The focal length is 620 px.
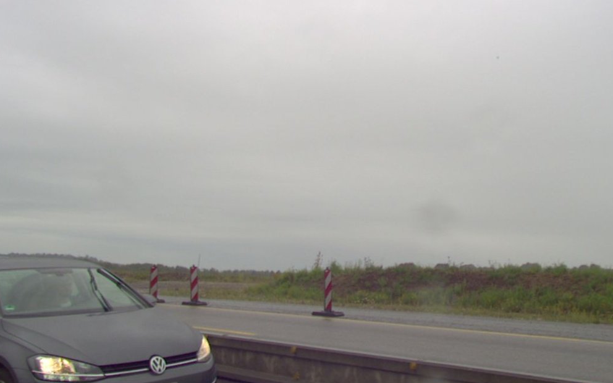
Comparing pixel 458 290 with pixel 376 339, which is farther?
pixel 458 290

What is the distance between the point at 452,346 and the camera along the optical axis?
33.7 ft

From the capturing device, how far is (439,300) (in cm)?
2241

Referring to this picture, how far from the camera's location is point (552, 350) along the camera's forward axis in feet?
31.3

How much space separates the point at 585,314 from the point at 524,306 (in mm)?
3955

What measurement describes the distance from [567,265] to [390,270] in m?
7.28

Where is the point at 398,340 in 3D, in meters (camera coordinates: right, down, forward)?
(1.67, 2.62, 10.96)

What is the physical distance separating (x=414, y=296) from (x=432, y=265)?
147 inches

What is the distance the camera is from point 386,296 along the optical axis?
2371 cm

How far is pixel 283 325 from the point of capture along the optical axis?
13.5 meters

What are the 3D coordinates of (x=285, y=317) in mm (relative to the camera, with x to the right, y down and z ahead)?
(-531, 3215, 16057)

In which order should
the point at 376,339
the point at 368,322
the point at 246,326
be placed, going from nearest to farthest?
1. the point at 376,339
2. the point at 246,326
3. the point at 368,322

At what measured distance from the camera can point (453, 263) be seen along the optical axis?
81.1 feet

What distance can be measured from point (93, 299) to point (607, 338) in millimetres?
9480

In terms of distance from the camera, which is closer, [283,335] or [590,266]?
[283,335]

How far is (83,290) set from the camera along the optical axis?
6.63m

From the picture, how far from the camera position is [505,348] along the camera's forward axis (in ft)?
32.0

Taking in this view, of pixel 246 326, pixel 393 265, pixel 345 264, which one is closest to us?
pixel 246 326

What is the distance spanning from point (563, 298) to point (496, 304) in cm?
214

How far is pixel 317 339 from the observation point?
1097 cm

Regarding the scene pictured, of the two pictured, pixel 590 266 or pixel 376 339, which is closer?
pixel 376 339

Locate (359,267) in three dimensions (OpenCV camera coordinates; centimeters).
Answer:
(254, 354, 2931)

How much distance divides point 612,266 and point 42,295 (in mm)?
19263
